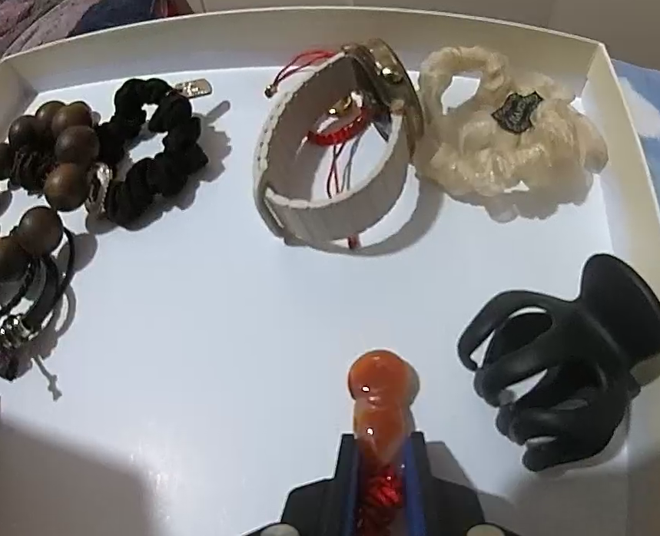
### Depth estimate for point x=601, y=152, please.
17.2 cm

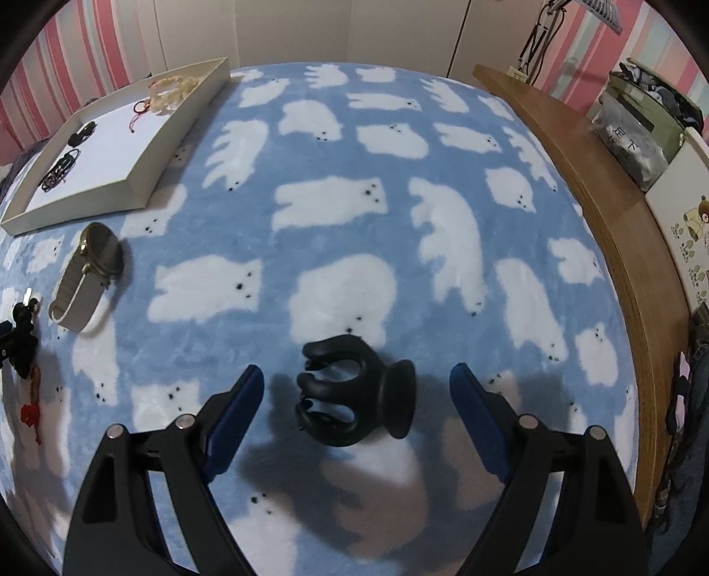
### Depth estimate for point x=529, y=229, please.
19.5 cm

